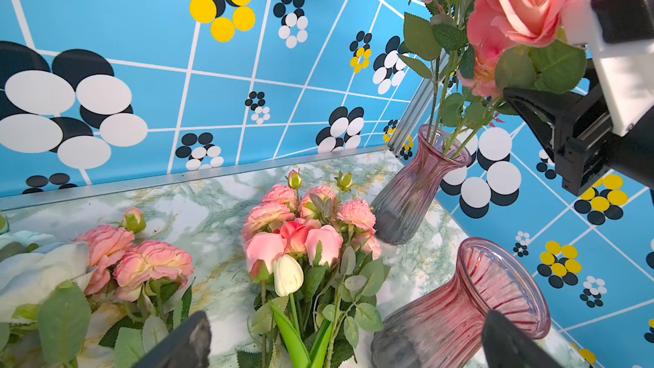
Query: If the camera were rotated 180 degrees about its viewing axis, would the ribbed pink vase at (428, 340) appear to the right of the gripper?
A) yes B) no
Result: B)
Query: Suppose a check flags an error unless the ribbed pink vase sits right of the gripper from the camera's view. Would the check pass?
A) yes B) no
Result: A)
